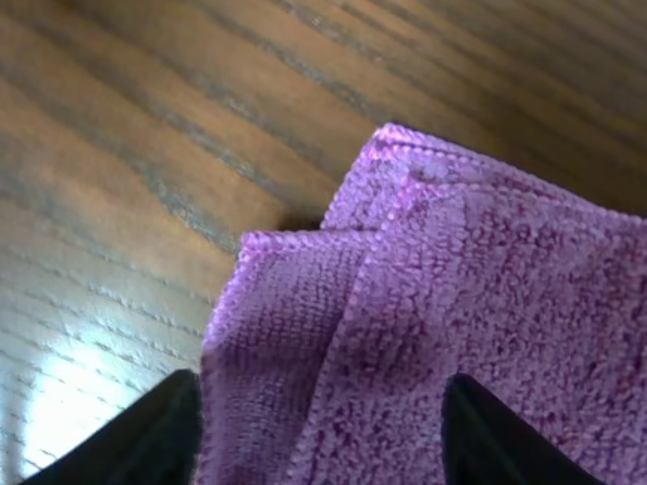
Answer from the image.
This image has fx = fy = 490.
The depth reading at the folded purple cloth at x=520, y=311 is 0.103 metres.
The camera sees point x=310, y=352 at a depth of 0.102 metres.
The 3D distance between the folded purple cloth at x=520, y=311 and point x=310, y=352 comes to 0.046 metres.
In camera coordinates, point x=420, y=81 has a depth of 0.123 metres.
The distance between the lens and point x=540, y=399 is 0.105 metres.
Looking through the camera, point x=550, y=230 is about 0.101 metres away.
